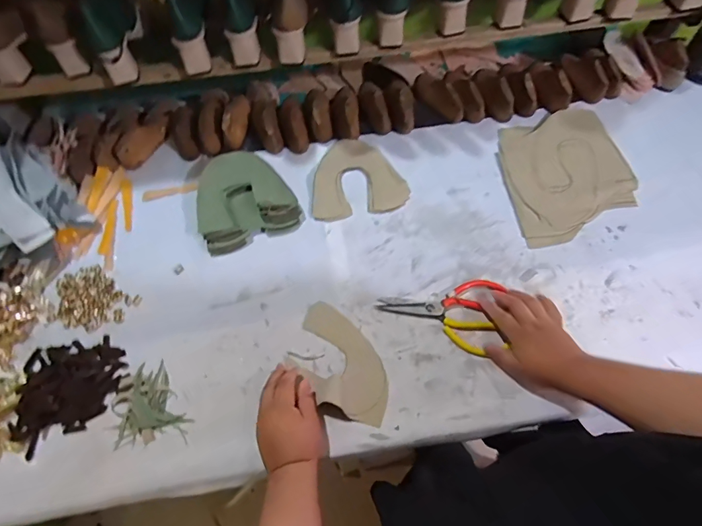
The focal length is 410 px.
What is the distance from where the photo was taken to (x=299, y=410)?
550 millimetres

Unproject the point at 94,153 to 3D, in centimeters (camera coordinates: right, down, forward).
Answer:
(-49.1, -20.9, 78.8)

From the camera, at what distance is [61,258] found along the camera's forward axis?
0.733 meters

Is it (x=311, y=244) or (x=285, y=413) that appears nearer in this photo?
(x=285, y=413)

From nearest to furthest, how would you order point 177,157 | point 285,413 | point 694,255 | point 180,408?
point 285,413
point 180,408
point 694,255
point 177,157

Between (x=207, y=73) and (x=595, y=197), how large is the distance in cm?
74.1

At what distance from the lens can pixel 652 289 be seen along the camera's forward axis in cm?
65.1

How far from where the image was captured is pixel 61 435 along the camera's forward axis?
600 mm

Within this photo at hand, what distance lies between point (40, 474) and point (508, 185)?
2.818 feet

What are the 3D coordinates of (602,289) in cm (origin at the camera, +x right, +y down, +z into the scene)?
(40.0, 4.3, 65.5)

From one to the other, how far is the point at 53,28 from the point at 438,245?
771mm

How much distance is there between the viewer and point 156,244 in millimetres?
736

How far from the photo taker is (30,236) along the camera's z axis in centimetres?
68.7

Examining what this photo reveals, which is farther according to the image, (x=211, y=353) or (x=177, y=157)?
(x=177, y=157)

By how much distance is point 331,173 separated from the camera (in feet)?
2.552

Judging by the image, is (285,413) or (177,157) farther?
(177,157)

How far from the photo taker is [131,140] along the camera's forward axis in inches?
31.69

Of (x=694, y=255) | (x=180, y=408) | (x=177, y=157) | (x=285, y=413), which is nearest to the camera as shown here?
(x=285, y=413)

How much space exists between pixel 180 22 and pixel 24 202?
40.6cm

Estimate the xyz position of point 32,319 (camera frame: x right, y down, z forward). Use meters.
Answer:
(-0.534, 0.095, 0.690)

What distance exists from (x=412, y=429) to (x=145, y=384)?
1.318 ft

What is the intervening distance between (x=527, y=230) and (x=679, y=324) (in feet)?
0.846

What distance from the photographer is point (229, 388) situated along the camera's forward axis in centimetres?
61.6
